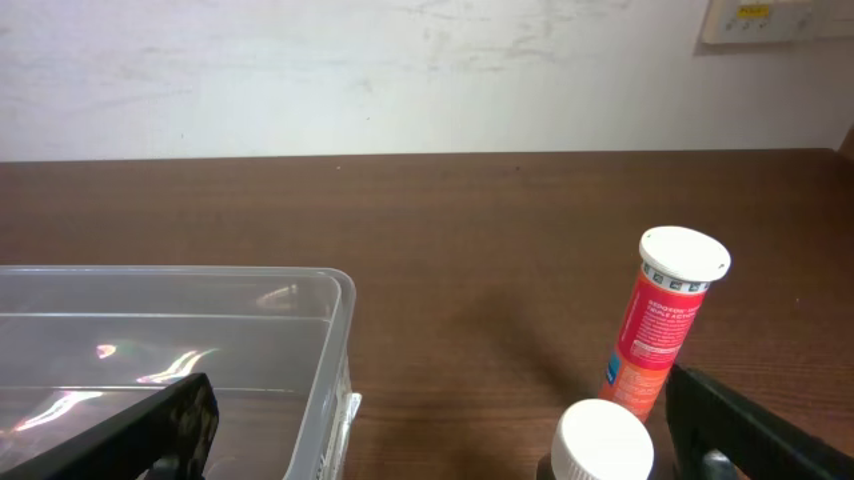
Q1. Scanning the camera image from right to left, does the white cap @ (681, 252) show up earlier than the gripper?
[1] yes [2] no
A1. [1]

Q2. If the container @ (111, 328) were slid sideways to the farther side edge of the photo, which edge would it reach, left or right?
[1] right [2] left
A2. [1]

Q3. If the gripper sweeps from the far right of the camera view to the far left, does it pass the white cap @ (681, 252) after or before passing its current position?
[1] after [2] before
A3. [2]

Q4. If someone blew on the container @ (111, 328) from the side facing the middle of the photo, which way would it drift in the image, right or left?
[1] right [2] left
A4. [2]

